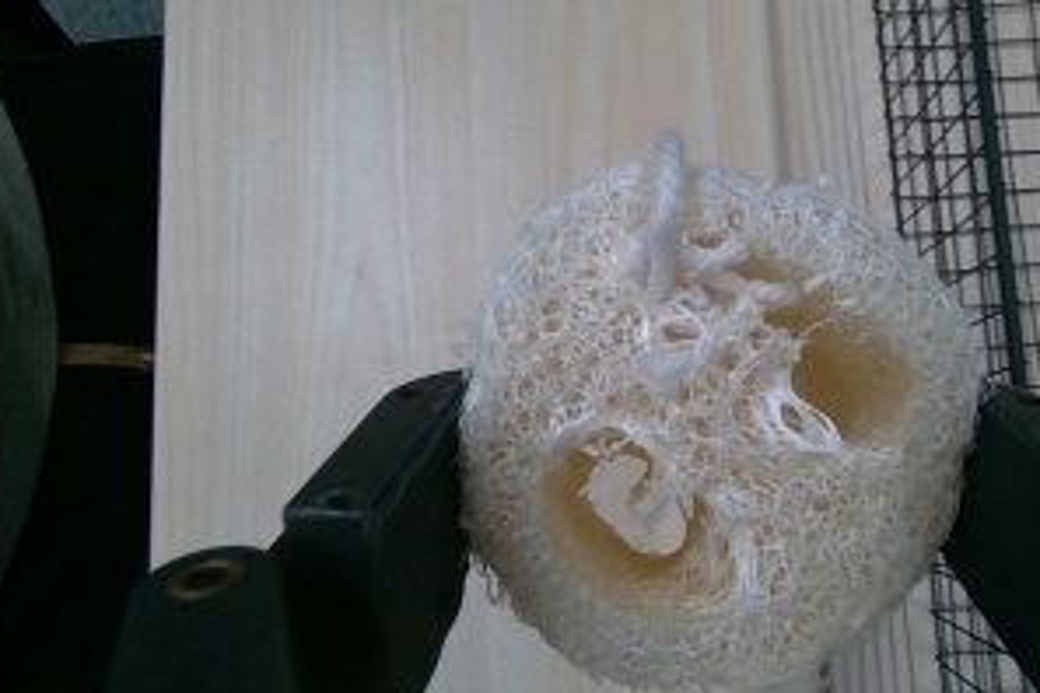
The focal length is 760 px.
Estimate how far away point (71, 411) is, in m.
0.341
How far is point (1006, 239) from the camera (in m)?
0.167
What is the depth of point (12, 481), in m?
0.325
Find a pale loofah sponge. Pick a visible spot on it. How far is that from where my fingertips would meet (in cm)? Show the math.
Where the fingertips would meet: at (692, 407), depth ≈ 11.2 cm
Pale loofah sponge: at (723, 386), depth ≈ 7.0 cm
Forward = object depth − fingertip depth = 7.0 − 11.2 = -4.2 cm
Right of the fingertips ≈ -0.1 cm
Down from the fingertips ≈ -0.4 cm
Distance = √(forward² + right² + down²) = √((-4.2)² + (-0.1)² + (-0.4)²) = 4.2 cm
